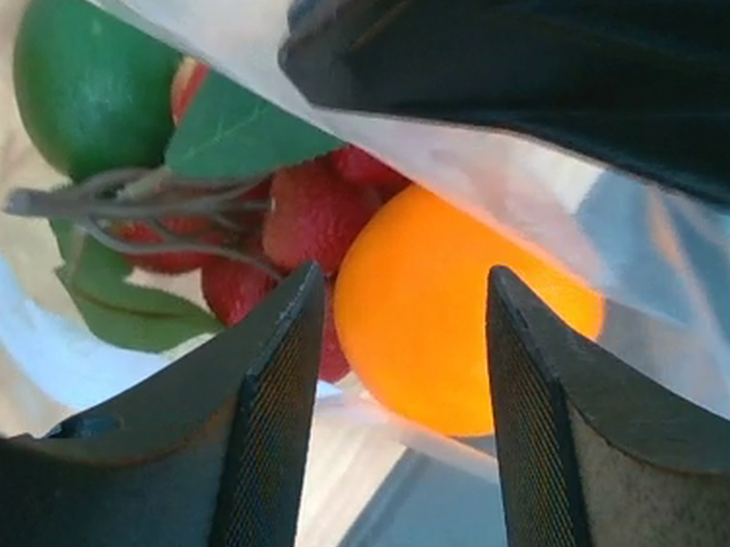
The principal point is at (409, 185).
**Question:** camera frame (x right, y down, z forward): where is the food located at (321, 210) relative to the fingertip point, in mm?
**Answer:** (-23, -14, 62)

